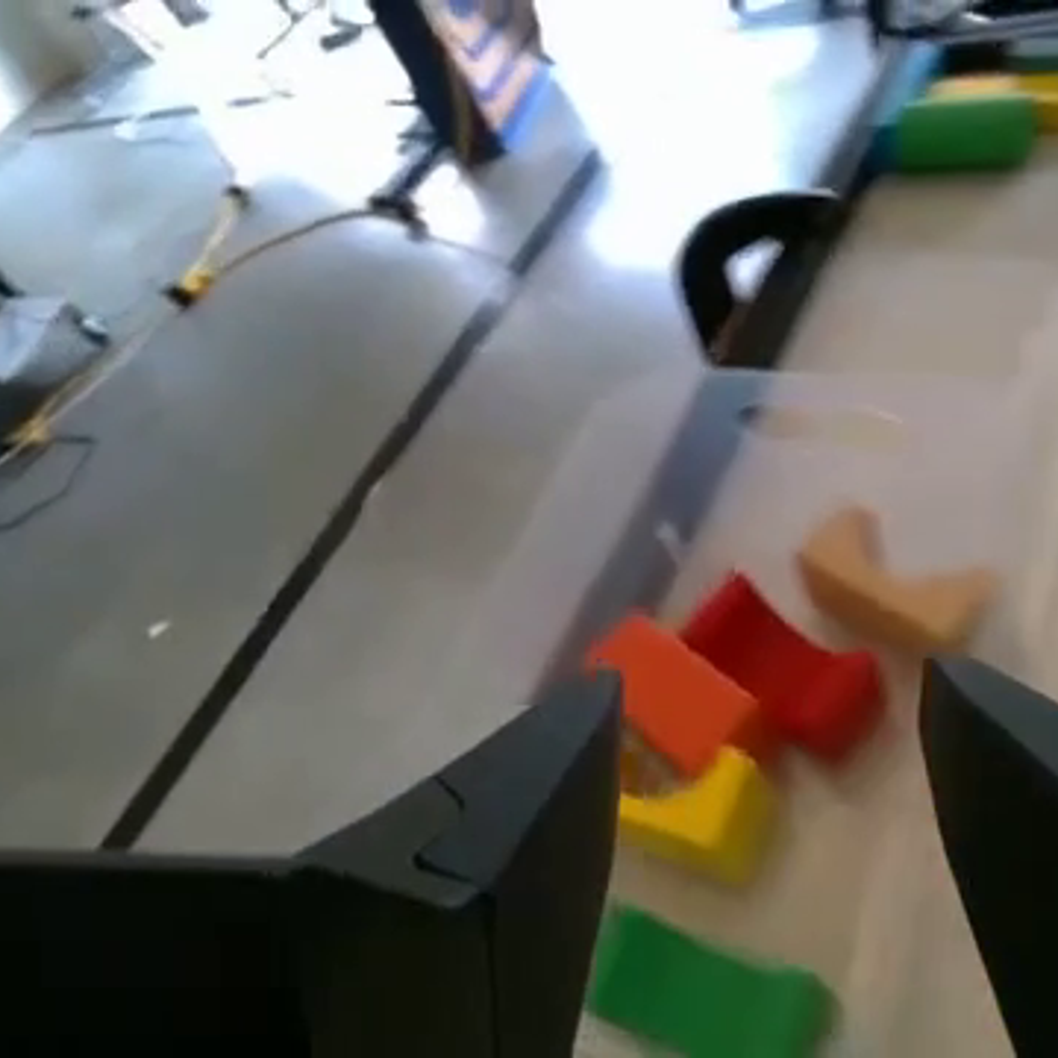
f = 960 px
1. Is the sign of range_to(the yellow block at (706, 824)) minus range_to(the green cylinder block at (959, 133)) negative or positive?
negative
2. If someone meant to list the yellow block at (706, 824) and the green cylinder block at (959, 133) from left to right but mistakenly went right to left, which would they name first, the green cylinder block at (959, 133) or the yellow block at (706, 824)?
the green cylinder block
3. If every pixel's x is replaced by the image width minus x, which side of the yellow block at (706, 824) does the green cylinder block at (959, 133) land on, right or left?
left
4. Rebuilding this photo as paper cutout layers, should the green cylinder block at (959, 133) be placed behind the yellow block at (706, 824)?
yes
